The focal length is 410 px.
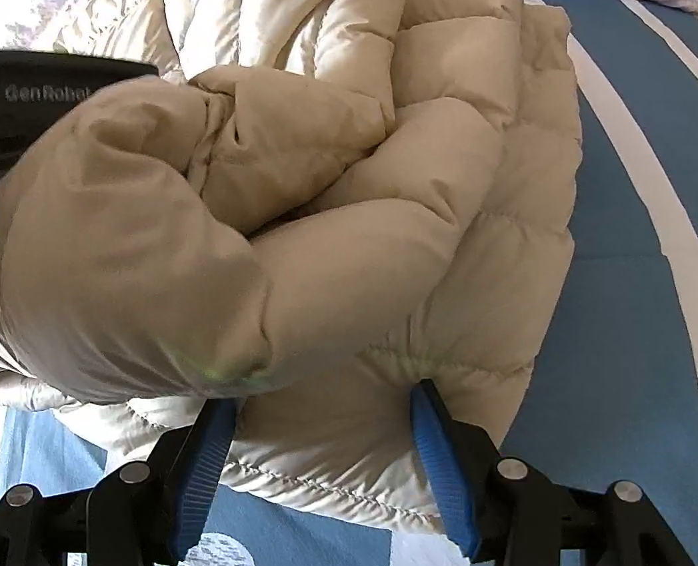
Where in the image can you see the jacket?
[325,202]

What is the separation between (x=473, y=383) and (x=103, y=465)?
0.559 ft

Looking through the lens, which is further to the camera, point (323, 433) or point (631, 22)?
point (631, 22)

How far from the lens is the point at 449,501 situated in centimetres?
7.9

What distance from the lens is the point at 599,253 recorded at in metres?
0.163

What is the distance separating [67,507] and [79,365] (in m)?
0.033

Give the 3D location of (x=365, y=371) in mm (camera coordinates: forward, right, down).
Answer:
(115, 5, 25)

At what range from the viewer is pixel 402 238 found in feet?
0.265

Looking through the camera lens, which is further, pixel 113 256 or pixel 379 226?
pixel 379 226

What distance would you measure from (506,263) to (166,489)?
0.101 meters

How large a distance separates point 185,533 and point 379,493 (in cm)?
6.3

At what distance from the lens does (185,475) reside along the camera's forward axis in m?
0.074

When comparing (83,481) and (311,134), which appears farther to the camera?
(83,481)

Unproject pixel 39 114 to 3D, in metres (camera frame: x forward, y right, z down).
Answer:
(0.060, -0.061, -0.034)

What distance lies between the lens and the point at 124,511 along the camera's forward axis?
0.058 m

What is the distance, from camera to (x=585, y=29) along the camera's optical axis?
0.245m

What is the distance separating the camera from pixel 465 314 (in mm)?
112

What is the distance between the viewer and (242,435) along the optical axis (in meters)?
0.116
